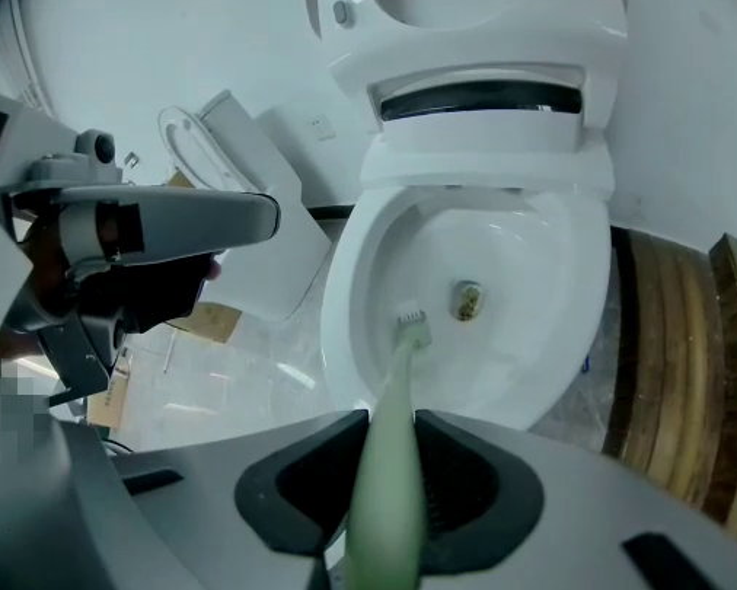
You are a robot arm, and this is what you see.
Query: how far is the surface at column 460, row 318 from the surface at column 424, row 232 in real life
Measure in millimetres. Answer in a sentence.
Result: They're about 217 mm apart.
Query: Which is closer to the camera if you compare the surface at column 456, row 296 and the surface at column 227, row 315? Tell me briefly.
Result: the surface at column 456, row 296
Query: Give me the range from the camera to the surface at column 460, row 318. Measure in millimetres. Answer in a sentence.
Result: The camera is 488 mm from the surface at column 460, row 318.
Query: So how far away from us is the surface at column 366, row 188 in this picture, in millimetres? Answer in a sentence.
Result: The depth is 413 mm.
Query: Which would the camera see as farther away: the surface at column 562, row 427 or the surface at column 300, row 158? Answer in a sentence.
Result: The surface at column 300, row 158 is more distant.
